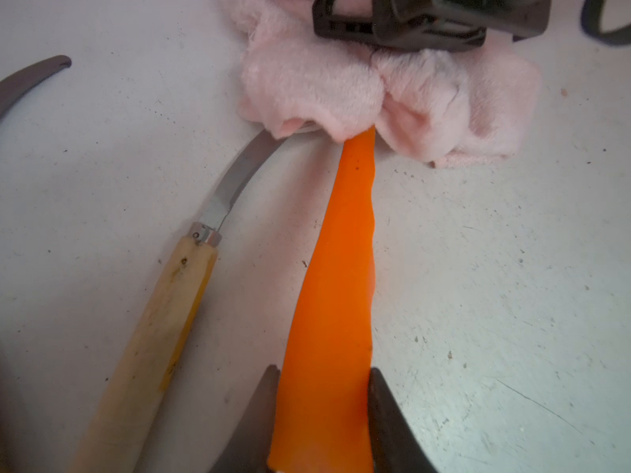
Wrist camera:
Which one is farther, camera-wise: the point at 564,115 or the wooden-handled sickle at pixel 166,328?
The point at 564,115.
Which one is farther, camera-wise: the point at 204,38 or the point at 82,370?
The point at 204,38.
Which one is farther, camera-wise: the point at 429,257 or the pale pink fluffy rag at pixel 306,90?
The point at 429,257.
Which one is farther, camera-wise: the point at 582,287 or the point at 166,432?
The point at 582,287.
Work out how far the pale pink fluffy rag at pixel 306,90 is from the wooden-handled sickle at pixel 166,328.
Around 12.3 cm.
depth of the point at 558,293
Around 16.4 cm.
